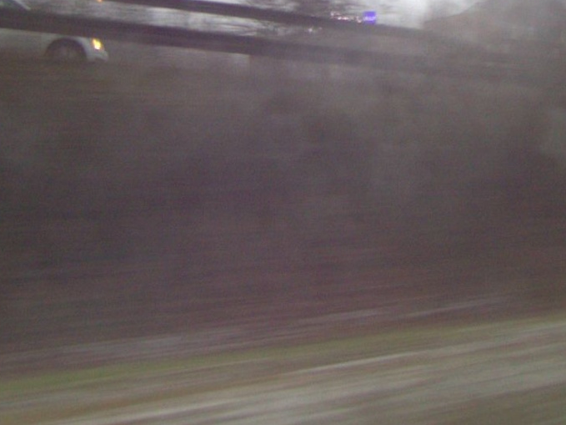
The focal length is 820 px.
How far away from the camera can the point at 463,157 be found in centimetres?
1151

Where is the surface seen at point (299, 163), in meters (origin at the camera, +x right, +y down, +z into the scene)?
(0.21, -0.62, 10.58)

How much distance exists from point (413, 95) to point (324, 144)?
1450 mm

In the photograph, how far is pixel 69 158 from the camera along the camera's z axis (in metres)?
8.78

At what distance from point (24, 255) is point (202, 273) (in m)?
1.77

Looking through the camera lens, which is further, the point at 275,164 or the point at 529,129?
the point at 529,129

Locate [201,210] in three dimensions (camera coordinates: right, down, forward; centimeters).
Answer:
(-92, -3, 925)

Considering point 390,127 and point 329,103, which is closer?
point 390,127

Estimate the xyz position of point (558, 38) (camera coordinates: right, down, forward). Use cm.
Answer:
(396, -239, 1167)

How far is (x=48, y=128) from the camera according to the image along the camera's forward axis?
372 inches

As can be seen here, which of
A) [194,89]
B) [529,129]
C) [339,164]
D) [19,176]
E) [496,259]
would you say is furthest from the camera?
[529,129]

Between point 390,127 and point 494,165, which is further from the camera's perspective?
point 494,165

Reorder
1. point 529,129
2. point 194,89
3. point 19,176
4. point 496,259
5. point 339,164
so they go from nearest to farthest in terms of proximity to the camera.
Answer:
1. point 19,176
2. point 194,89
3. point 496,259
4. point 339,164
5. point 529,129

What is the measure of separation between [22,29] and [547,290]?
6.22 meters

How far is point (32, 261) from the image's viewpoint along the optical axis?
7894mm

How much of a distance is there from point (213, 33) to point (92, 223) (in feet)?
9.45

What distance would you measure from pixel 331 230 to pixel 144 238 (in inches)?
90.2

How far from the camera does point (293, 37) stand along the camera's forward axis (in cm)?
1034

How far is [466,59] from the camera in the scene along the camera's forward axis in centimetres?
1124

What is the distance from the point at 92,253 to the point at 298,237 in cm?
246

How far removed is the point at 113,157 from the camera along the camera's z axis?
930 centimetres

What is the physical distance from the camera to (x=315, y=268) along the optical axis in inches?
357

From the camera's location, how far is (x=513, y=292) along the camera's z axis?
9.04 metres
